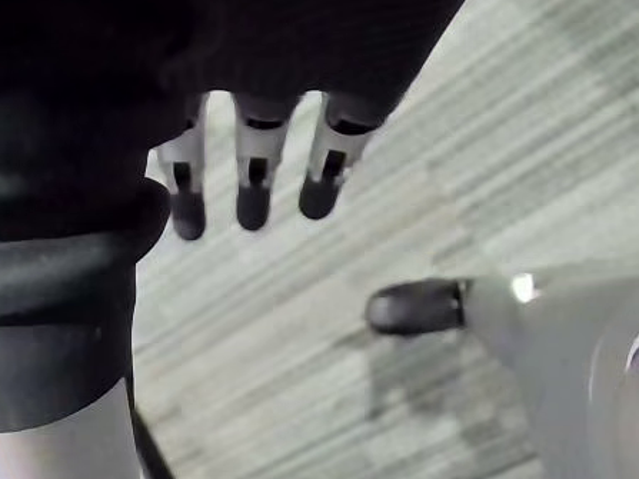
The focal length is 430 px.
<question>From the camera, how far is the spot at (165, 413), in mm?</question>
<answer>611 mm</answer>
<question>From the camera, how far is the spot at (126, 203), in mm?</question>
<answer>59 mm</answer>
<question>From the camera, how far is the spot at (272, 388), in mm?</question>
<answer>586 mm</answer>
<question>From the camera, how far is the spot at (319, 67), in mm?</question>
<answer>79 mm</answer>
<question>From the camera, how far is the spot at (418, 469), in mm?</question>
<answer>540 mm</answer>
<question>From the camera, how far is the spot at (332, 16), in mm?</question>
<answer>69 mm</answer>
